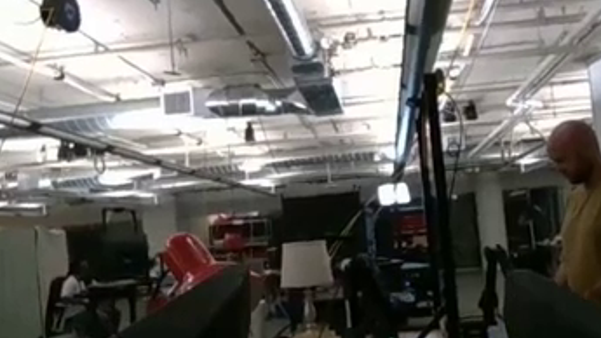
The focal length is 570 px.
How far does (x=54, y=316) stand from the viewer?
18.898 ft

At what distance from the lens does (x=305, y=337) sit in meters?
2.57

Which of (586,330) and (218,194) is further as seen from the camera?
(218,194)

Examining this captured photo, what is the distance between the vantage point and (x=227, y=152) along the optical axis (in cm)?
600.1

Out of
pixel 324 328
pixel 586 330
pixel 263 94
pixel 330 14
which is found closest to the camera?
pixel 586 330

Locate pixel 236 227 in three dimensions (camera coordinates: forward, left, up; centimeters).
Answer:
(591.7, 66.4, -61.3)

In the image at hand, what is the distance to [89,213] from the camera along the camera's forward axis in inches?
234.88

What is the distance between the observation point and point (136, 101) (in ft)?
17.74

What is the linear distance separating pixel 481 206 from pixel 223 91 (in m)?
2.70

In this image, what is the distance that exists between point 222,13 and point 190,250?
3507 mm

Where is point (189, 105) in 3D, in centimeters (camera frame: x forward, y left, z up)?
(538.0, 103.1, 58.6)

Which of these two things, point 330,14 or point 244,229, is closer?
point 330,14

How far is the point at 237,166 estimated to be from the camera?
6.03 m

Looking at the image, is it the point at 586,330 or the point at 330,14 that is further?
the point at 330,14

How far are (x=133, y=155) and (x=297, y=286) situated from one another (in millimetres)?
3696

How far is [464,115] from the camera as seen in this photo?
18.311ft

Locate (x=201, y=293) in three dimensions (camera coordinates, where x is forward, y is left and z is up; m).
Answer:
(0.090, 0.016, -0.020)

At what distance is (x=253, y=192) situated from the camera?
598.1 cm

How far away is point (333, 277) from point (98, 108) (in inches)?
137.08

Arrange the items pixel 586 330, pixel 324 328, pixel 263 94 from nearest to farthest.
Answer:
pixel 586 330 → pixel 324 328 → pixel 263 94

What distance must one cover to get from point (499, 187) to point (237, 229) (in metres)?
2.67

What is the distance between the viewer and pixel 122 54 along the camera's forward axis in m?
4.64

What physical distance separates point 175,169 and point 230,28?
2.21m
